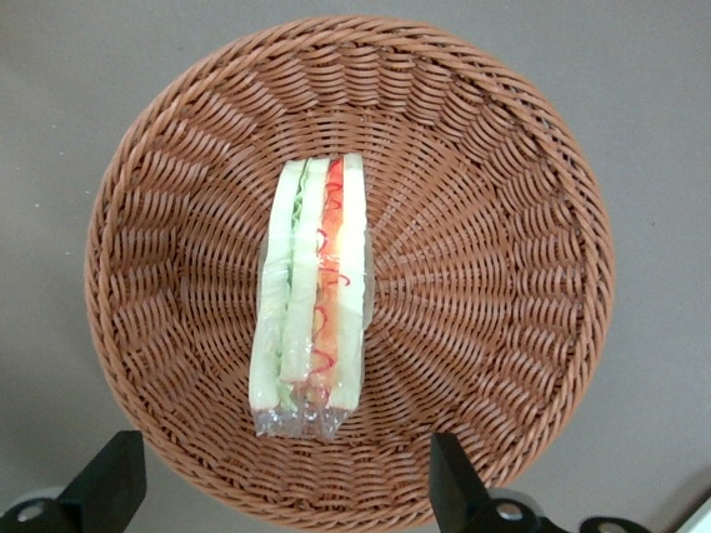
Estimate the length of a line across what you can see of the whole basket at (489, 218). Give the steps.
Actual size ≈ 29.0 cm
Opposite edges: (113, 389), (583, 157)
Apparent size = √((583 - 113)² + (389 - 157)²) = 524 px
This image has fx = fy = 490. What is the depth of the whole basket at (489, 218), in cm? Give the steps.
Distance from the camera = focal length · actual size / apparent size = 490 · 29.0 / 524 = 27.1 cm
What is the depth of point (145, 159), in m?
0.266
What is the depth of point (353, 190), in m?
0.258
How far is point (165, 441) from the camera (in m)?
0.286
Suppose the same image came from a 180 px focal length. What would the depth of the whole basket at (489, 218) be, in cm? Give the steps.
Distance from the camera = focal length · actual size / apparent size = 180 · 29.0 / 524 = 10.0 cm
